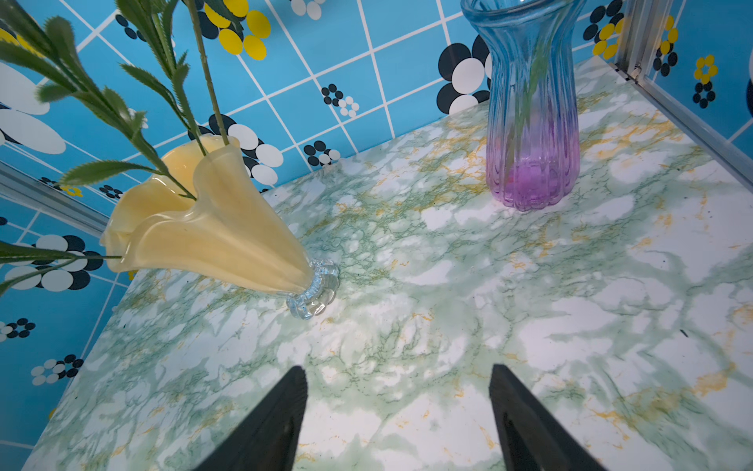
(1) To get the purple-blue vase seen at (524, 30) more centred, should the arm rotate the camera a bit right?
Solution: yes
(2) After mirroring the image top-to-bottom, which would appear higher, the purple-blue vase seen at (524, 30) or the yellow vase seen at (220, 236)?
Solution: the yellow vase
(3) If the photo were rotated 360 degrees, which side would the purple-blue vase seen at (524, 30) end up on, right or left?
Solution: right
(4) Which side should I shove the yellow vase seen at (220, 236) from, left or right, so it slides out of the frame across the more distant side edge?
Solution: left
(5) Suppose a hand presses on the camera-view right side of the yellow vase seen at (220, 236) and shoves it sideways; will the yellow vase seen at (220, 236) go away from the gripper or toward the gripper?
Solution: away from the gripper
